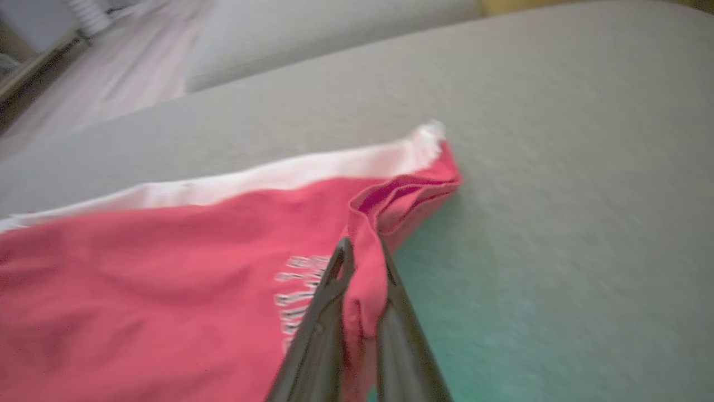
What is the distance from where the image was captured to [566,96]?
0.19 metres

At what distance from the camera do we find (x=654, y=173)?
0.15m

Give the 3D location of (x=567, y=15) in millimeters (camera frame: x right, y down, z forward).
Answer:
(210, -210, 263)

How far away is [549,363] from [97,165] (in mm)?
404

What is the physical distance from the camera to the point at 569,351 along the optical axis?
0.12 metres

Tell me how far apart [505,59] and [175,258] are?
293mm

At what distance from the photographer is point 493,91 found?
0.21 m

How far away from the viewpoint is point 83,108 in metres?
1.44

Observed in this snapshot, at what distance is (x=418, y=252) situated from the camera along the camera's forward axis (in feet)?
0.50

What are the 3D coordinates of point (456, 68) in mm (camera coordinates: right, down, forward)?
(86, -135, 237)

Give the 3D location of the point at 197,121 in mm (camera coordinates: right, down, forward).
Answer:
(-164, -105, 276)

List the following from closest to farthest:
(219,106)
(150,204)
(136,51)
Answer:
(150,204), (219,106), (136,51)

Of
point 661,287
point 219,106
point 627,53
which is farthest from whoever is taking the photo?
point 219,106

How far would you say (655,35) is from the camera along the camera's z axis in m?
0.23

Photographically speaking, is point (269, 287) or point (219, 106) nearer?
point (269, 287)

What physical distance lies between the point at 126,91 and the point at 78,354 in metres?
1.86

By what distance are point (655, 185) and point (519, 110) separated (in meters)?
0.09

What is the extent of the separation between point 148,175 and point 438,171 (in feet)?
0.81

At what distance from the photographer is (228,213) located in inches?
6.55

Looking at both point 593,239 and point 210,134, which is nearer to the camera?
point 593,239

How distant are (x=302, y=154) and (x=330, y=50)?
0.34 m

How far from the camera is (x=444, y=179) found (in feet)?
0.51

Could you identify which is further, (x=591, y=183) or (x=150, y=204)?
(x=150, y=204)
